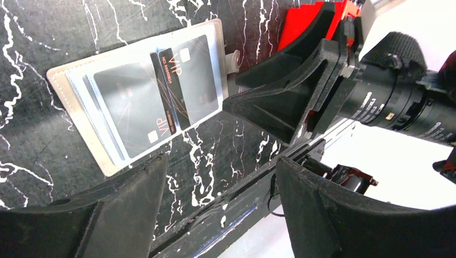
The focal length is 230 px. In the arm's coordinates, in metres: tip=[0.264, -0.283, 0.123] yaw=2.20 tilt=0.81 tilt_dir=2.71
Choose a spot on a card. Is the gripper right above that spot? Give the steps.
Card: pixel (126, 83)
Going straight down, the gripper lands at: (149, 111)
Error right in the picture ≈ -0.015 m
Error up in the picture ≈ 0.030 m
Picture right, in the arm's axes = (cos(yaw), sin(yaw)) = (cos(2.20), sin(2.20)) = (-0.589, 0.808)
Picture up, in the arm's axes = (-sin(yaw), cos(yaw)) = (-0.808, -0.589)
Move = error right × picture right + error up × picture up = -0.015 × (-0.589, 0.808) + 0.030 × (-0.808, -0.589) = (-0.015, -0.030) m
Goal = tip + move = (0.264, -0.283) + (-0.015, -0.030) = (0.249, -0.313) m
Length of the move = √((-0.015)² + (-0.030)²) = 0.034 m
Lined up (within 0.02 m)? 0.034 ≥ 0.02, so no
